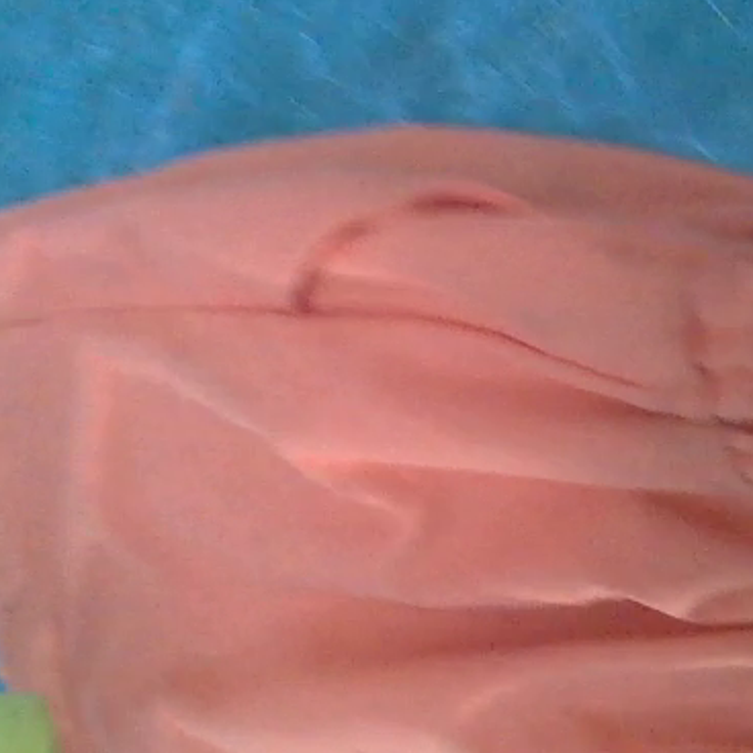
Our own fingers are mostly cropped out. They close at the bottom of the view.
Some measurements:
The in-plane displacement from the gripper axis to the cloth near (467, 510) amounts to 0.3 cm right and 3.5 cm down.
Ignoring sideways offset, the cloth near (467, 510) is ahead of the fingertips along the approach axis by 10.6 cm.
